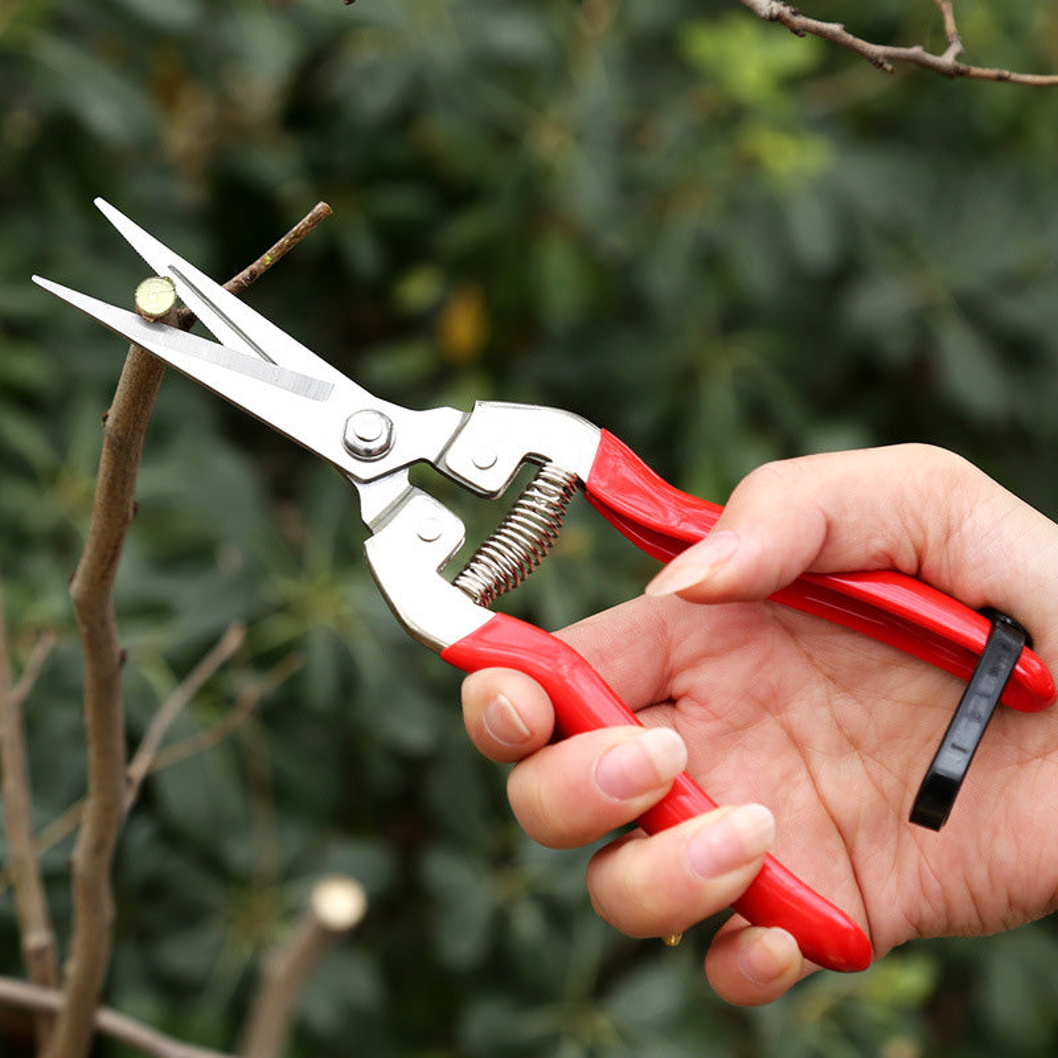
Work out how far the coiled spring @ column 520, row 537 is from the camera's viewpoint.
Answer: 299 millimetres
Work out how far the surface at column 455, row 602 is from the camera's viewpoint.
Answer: 293 millimetres
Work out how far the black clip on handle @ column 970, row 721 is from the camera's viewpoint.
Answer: 286 millimetres
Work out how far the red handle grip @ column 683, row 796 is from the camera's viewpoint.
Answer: 289 millimetres
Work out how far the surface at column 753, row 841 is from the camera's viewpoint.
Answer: 276 millimetres
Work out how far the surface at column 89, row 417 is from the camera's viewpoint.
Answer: 438 millimetres
